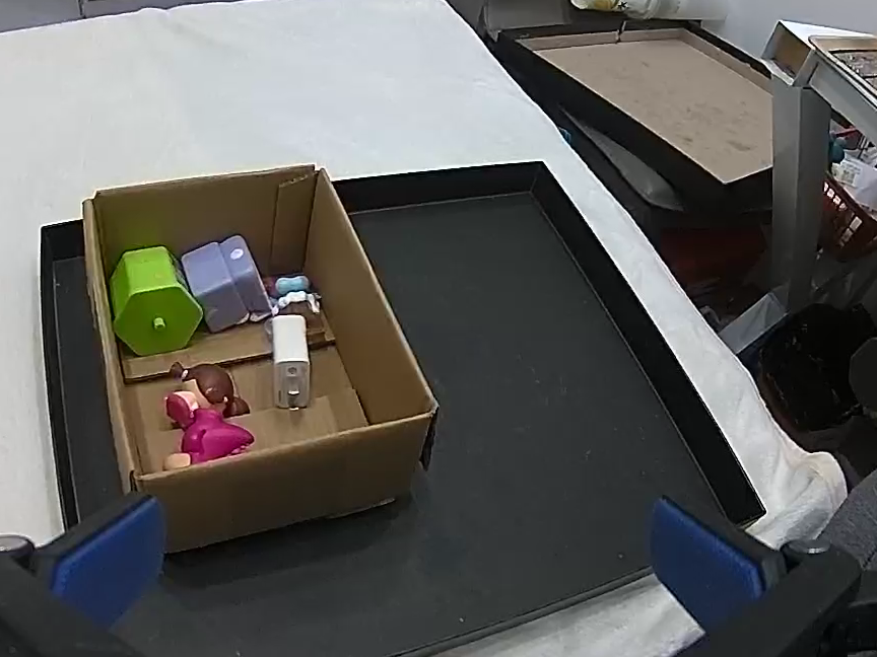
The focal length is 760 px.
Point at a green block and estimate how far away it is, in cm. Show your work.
Position in the image: (154, 313)
Edge pixels: (145, 248), (163, 352)
Apparent span = sqrt((163 - 145)^2 + (352 - 248)^2) = 106 px
True span: about 6.8 cm
Depth = focal length * true span / apparent span = 760 * 6.8 / 106 = 48.8 cm
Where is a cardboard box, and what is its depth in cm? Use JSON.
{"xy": [341, 455], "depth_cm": 37.3}
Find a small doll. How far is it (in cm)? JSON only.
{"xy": [205, 395], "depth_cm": 43.6}
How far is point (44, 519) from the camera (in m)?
0.390
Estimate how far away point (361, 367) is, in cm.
46.1
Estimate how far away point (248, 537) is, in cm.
41.5
